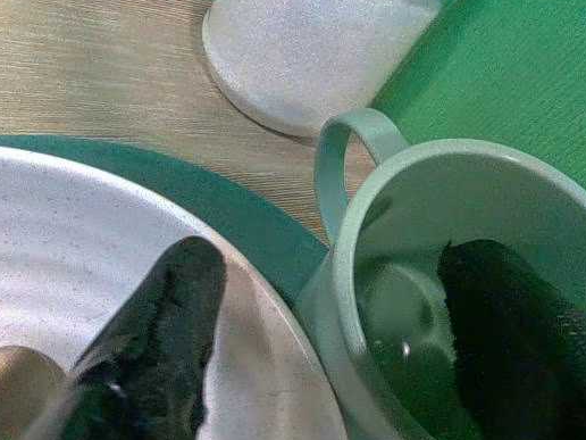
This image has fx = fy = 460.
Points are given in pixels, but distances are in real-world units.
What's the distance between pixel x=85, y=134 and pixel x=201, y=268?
0.112 m
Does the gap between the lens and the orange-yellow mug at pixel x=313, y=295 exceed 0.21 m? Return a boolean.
I can't answer that: there isn't an orange-yellow mug in the photo.
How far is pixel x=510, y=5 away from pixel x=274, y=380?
0.187 m
